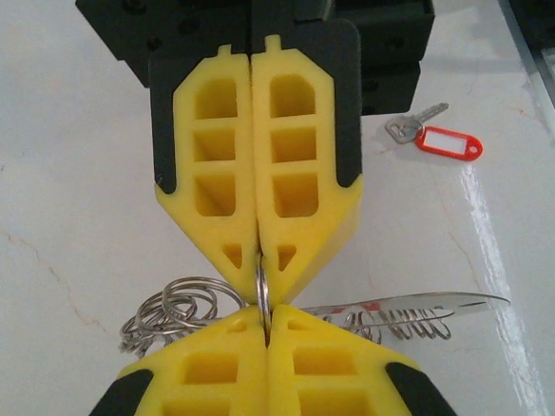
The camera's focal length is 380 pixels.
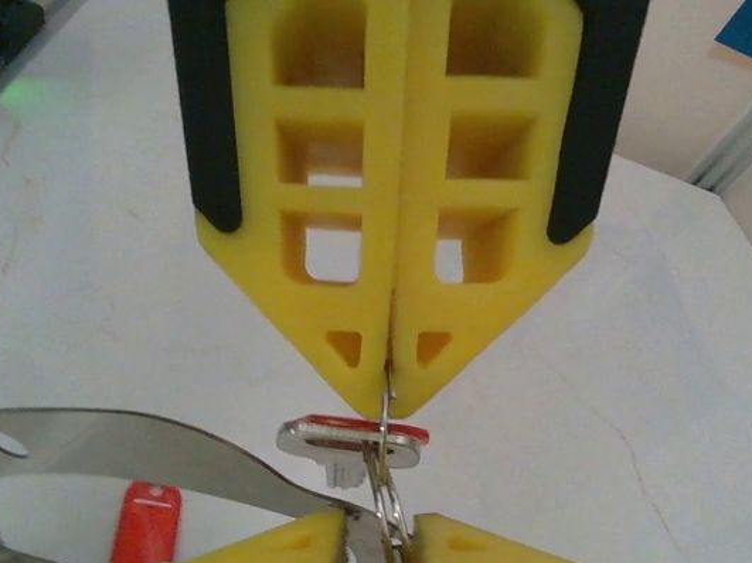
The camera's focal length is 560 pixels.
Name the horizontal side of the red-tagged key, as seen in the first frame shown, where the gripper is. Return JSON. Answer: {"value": "left"}
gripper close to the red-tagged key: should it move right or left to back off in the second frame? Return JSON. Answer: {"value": "right"}
